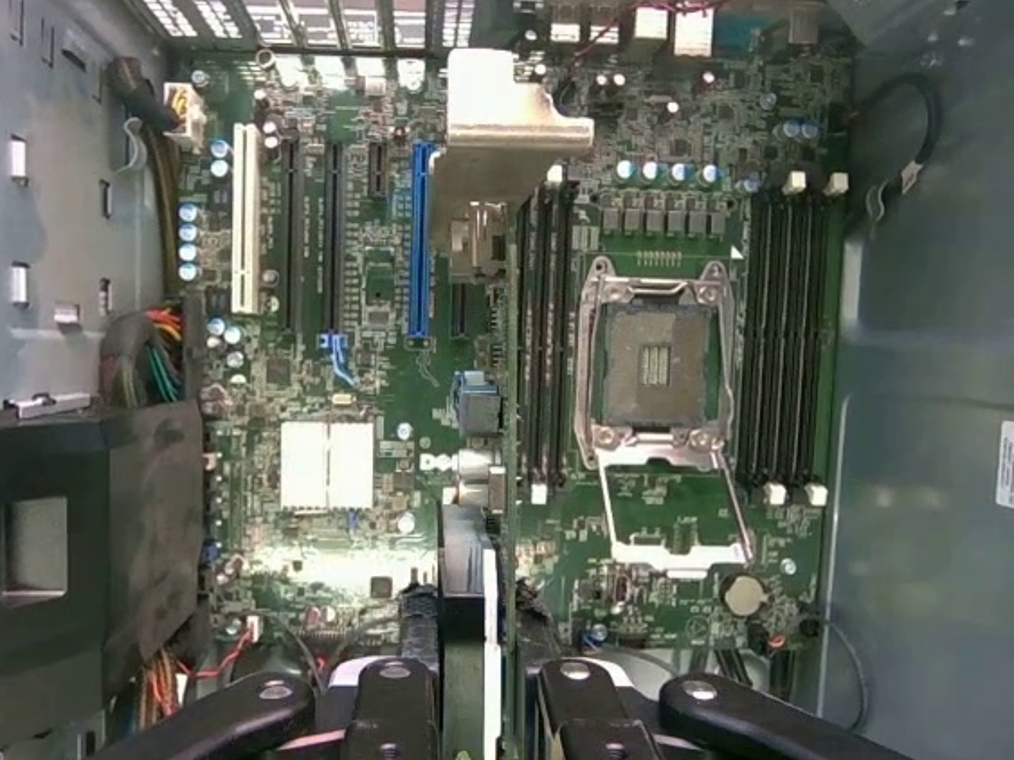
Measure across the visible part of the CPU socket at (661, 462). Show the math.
True size ≈ 13.9 cm
Edges: (647, 279), (671, 575)
Size in the image = √((671 − 647)² + (575 − 279)²) = 297 px
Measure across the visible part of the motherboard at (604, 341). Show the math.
True size ≈ 30.5 cm
Edges: (204, 348), (832, 338)
Size in the image = √((832 − 204)² + (348 − 338)²) = 628 px
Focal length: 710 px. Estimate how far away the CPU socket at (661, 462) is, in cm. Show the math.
Depth = focal length × true size / size in the image = 710 × 13.9 / 297 = 33.2 cm
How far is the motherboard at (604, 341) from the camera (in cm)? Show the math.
Depth = focal length × true size / size in the image = 710 × 30.5 / 628 = 34.5 cm
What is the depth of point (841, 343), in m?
0.34
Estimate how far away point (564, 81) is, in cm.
33.1
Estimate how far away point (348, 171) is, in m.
0.34
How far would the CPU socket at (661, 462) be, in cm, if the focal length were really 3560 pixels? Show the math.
Depth = focal length × true size / size in the image = 3560 × 13.9 / 297 = 166.6 cm
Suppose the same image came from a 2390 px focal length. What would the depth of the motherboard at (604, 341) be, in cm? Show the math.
Depth = focal length × true size / size in the image = 2390 × 30.5 / 628 = 116.1 cm
